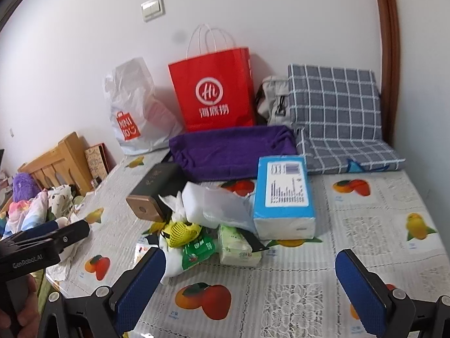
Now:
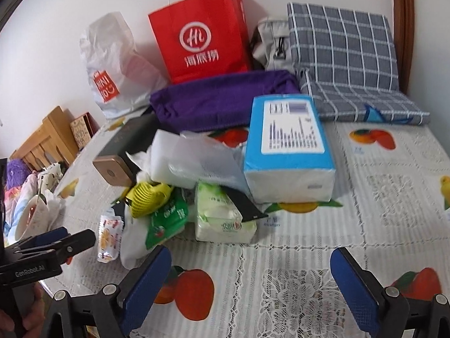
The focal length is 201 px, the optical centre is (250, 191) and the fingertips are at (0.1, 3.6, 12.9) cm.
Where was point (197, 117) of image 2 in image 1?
[214, 170]
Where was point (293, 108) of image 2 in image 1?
[288, 169]
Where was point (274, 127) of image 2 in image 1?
[274, 186]
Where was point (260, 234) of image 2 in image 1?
[263, 261]
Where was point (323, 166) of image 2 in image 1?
[307, 215]
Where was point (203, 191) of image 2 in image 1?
[224, 230]
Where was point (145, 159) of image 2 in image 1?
[176, 202]
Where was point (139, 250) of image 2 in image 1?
[176, 271]
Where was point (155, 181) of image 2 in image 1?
[189, 222]
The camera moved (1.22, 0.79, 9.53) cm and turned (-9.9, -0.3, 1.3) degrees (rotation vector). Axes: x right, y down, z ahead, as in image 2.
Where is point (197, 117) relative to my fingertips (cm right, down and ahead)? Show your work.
In image 1: (214, 170)
Lens distortion: too large to triangulate
Depth: about 32.0 cm
Right of the camera: about -9.1 cm
Down from the camera: about -12.7 cm
From the fingertips = (right, down, depth) - fingertips = (-9.1, -12.7, 32.0) - (0.1, 3.6, 12.9) = (-9.2, -16.3, 19.1) cm
Would closing now pinch that exact spot? no
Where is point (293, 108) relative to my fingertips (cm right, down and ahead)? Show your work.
In image 1: (288, 169)
Lens distortion: too large to triangulate
Depth: about 24.4 cm
Right of the camera: about 5.5 cm
Down from the camera: about -10.9 cm
From the fingertips = (right, down, depth) - fingertips = (5.5, -10.9, 24.4) - (0.1, 3.6, 12.9) = (5.4, -14.5, 11.5) cm
Would closing now pinch that exact spot? no
